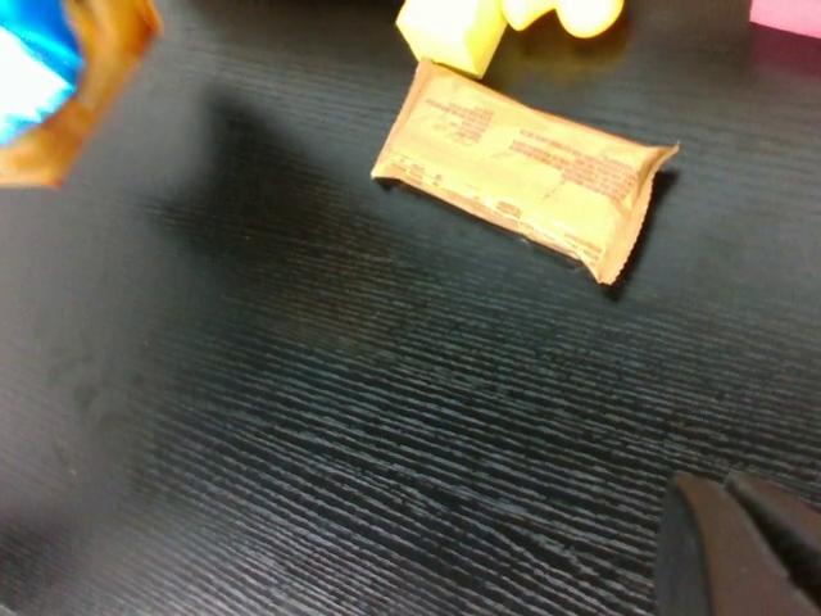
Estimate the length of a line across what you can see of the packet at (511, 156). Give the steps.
Actual size ~ 12.9 cm
Edges: (402, 106), (644, 217)
Size in pixels = sqrt((644 - 402)**2 + (217 - 106)**2) = 266 px
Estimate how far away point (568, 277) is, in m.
0.345
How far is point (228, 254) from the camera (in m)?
0.404
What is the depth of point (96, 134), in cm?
44.7
